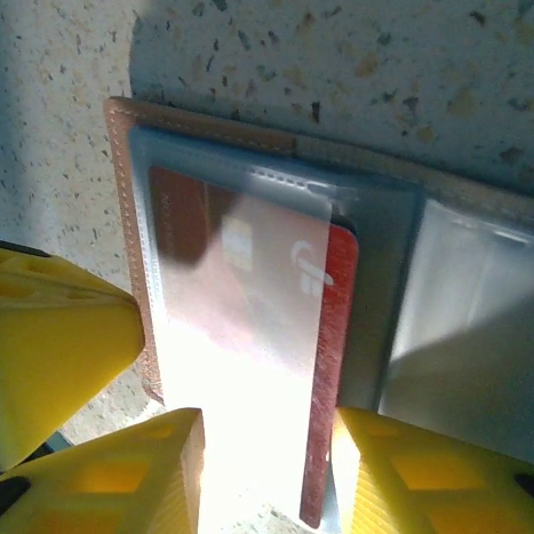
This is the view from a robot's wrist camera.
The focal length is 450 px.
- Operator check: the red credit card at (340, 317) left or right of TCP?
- Easy: right.
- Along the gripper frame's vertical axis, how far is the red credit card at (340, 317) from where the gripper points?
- Moving 1.0 inches up aligns it.
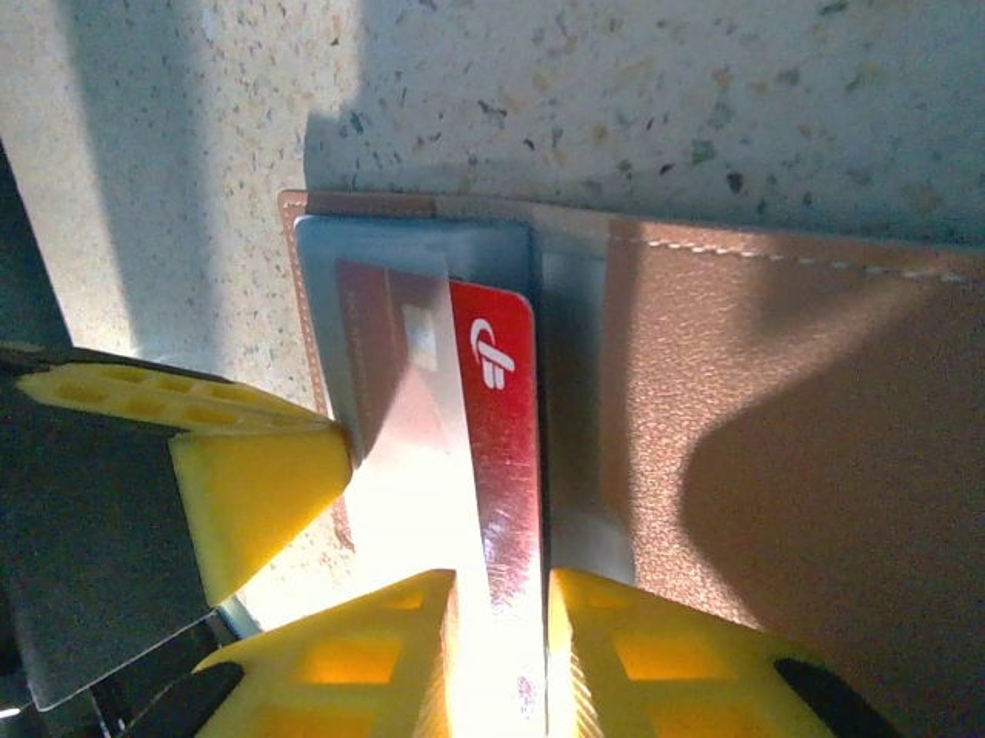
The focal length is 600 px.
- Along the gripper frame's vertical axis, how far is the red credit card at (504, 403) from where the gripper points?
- Moving 1.0 inches up aligns it.
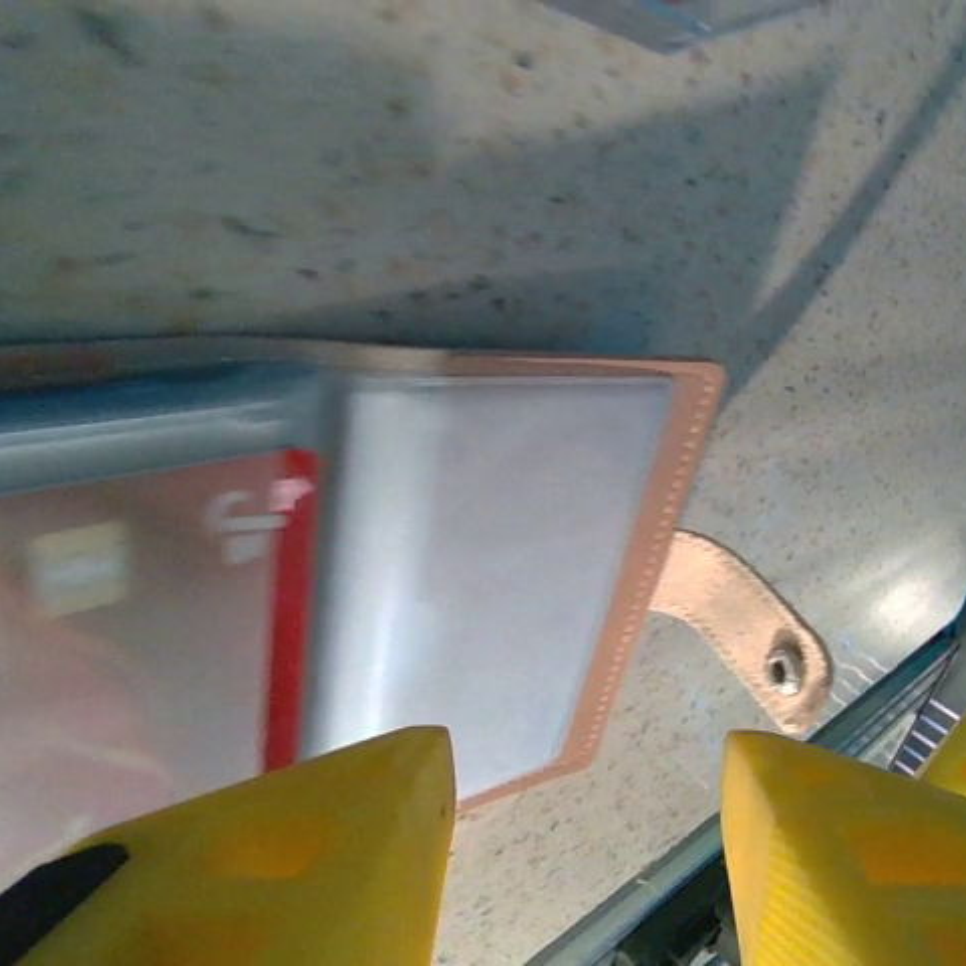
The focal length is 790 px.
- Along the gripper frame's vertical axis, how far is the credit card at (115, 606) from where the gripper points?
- Moving 0.8 inches up aligns it.
